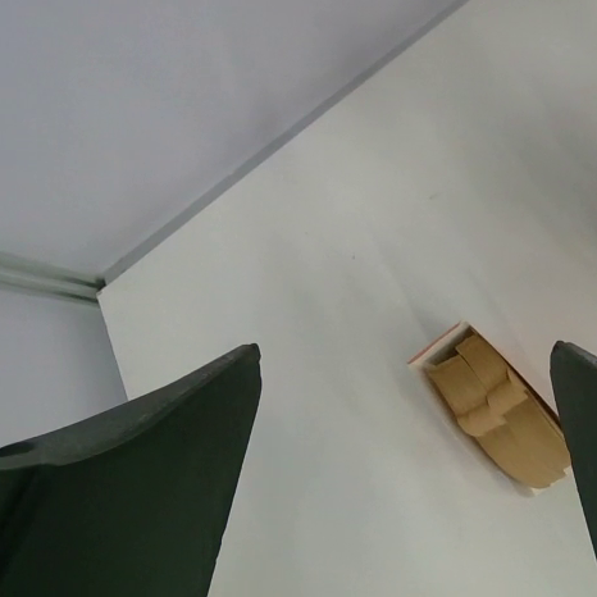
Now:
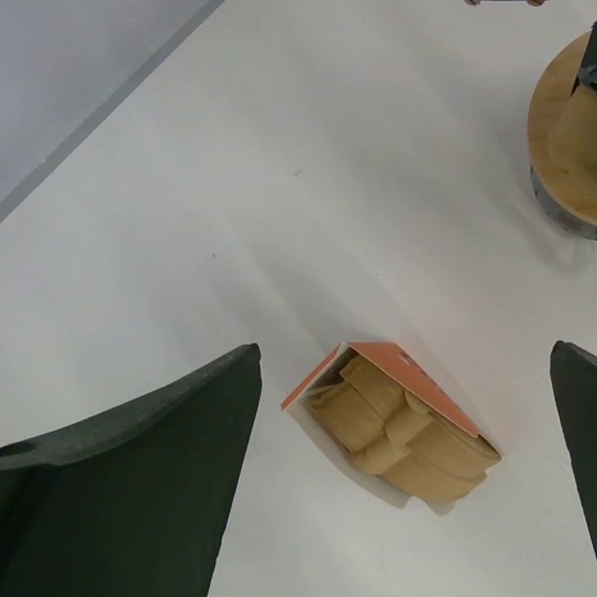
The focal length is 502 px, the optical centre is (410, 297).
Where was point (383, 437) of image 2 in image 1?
[485, 405]
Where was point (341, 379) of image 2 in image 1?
[456, 353]
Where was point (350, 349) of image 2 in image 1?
[469, 326]
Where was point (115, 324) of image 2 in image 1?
[266, 304]
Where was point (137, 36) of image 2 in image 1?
[321, 84]
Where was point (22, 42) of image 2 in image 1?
[245, 84]
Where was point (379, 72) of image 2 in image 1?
[511, 122]
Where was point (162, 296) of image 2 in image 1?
[306, 286]
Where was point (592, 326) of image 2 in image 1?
out of view
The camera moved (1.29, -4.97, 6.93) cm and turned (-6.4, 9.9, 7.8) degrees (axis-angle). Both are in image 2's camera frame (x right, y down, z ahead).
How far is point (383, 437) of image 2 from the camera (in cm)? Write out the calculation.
Match in image 1: (485, 405)
Lens distortion: small
Without the rotation = (485, 405) rotated by (6.4, -9.9, -7.8) degrees = (407, 342)
Disparity in y = 342 - 437 = -95 px
Pixels from centre = 342 - 297 = 45 px
Depth = (focal length × move down - pixels from centre × move ahead) / disparity = (502 × (-4.97) - 45 × 6.93) / (-95) = (-2494.94 - 311.85) / (-95) = -2806.79 / (-95) = 29.5 cm
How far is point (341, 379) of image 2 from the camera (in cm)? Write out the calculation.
Match in image 1: (456, 353)
Lens distortion: small
Without the rotation = (456, 353) rotated by (6.4, -9.9, -7.8) degrees = (373, 296)
Disparity in y = 296 - 379 = -83 px
Pixels from centre = 296 - 297 = -1 px
Depth = (focal length × move down - pixels from centre × move ahead) / disparity = (502 × (-4.97) - (-1) × 6.93) / (-83) = (-2494.94 - (-6.93)) / (-83) = -2488.01 / (-83) = 30.0 cm
